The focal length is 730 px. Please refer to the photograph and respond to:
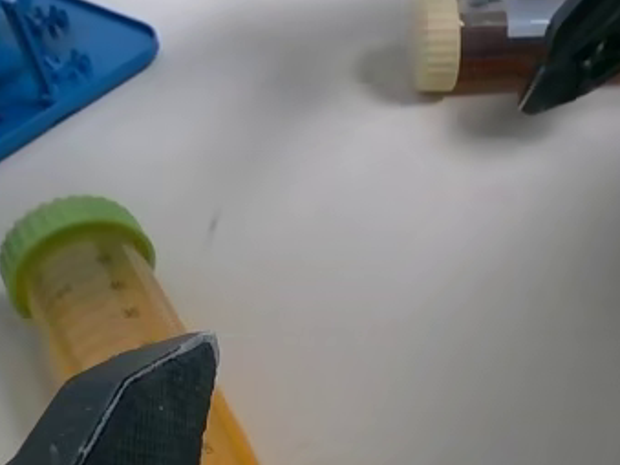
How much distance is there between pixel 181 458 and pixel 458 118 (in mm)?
175

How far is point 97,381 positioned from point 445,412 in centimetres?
9.9

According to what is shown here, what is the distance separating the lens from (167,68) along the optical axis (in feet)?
0.895

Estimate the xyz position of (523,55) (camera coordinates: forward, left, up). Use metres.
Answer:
(0.236, -0.070, 0.058)

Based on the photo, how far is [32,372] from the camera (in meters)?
0.182

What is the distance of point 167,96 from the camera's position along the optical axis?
26.1 centimetres

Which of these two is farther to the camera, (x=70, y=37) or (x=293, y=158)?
(x=70, y=37)

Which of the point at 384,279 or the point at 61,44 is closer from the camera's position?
the point at 384,279

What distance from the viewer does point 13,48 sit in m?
0.261

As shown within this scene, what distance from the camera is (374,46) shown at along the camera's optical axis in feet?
0.891

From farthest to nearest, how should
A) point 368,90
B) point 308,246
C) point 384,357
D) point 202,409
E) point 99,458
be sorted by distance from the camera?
1. point 368,90
2. point 308,246
3. point 384,357
4. point 202,409
5. point 99,458

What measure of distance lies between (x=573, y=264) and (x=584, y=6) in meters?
0.077

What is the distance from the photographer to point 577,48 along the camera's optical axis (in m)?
0.210

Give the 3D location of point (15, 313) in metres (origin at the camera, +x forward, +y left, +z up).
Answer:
(0.196, 0.076, -0.022)

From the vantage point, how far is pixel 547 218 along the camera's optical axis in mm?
200

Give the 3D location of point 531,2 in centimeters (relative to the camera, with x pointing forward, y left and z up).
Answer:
(23.8, -7.3, 7.6)

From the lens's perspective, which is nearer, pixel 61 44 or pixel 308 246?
pixel 308 246

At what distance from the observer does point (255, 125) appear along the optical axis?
0.244 meters

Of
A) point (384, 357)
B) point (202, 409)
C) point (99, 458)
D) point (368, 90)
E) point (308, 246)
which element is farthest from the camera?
point (368, 90)

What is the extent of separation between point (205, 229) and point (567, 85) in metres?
0.118

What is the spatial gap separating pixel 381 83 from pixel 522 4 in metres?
0.054

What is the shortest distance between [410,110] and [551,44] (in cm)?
5.0

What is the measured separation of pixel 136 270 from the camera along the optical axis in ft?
0.563
